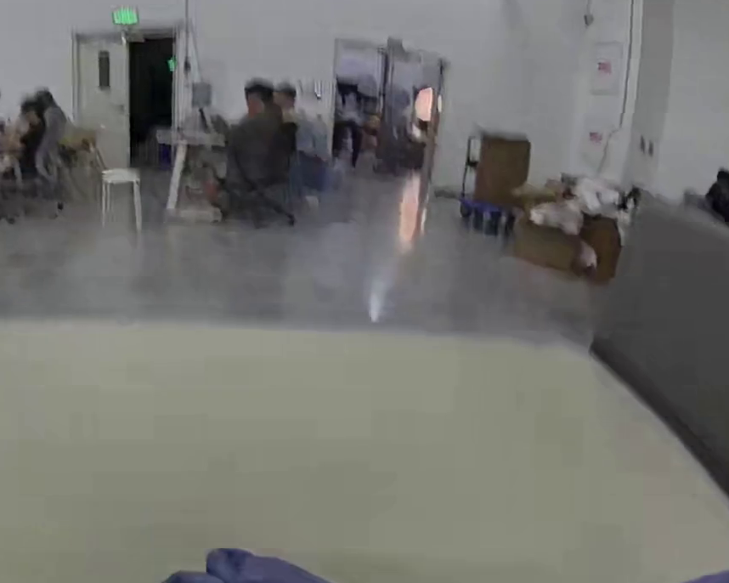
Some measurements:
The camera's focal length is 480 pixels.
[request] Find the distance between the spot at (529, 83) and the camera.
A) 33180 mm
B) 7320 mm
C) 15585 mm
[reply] B) 7320 mm
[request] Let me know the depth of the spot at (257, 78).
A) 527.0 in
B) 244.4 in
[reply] B) 244.4 in
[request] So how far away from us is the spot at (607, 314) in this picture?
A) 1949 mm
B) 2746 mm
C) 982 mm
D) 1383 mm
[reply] D) 1383 mm
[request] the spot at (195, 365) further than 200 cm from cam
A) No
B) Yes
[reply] A) No
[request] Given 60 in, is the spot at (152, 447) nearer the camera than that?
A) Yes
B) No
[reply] A) Yes
